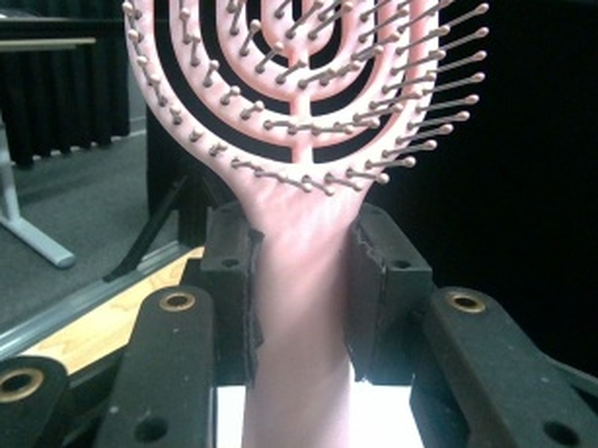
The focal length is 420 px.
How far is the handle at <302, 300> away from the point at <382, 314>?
~0.02 m
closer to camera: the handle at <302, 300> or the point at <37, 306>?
the handle at <302, 300>
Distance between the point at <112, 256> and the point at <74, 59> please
~1.11 m
